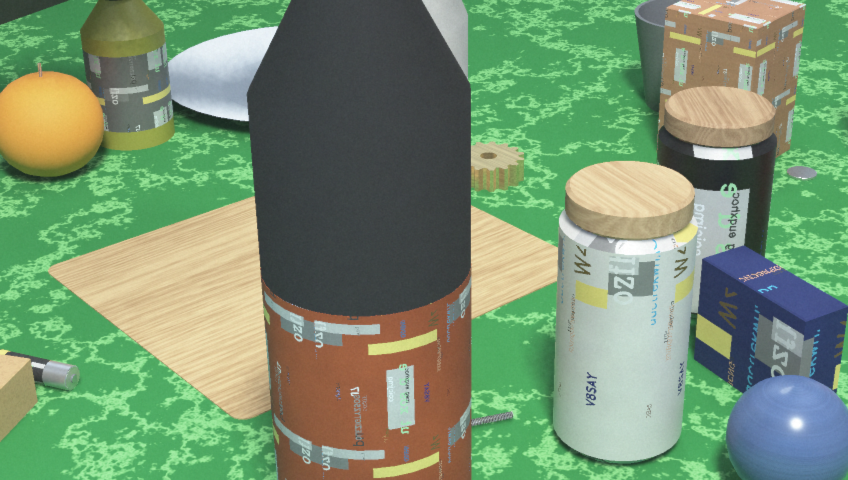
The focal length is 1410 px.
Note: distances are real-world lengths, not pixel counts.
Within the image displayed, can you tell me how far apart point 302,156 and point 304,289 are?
0.189 feet

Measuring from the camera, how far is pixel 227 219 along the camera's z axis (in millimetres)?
977

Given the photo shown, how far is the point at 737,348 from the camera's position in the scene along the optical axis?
768 mm

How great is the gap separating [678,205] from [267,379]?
265 mm

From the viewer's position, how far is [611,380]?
2.267 ft

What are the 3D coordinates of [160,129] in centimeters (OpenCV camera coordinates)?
(-20.5, -8.6, 109.4)

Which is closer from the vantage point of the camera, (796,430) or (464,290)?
(464,290)

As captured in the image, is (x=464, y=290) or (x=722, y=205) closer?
(x=464, y=290)

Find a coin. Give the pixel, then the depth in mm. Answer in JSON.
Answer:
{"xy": [801, 173], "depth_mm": 1026}

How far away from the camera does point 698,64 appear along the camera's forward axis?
3.325 ft

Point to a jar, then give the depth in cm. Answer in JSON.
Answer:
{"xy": [623, 310], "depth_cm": 67.2}

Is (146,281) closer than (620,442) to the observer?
No

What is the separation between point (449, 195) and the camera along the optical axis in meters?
0.545

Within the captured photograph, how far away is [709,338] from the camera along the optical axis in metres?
0.788

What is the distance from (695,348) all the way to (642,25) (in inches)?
15.18

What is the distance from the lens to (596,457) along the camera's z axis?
715 mm

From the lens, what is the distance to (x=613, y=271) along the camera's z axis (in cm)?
66.4

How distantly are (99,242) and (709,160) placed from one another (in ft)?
1.357

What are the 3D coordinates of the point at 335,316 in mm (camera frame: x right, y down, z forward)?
(-35, 30, 551)
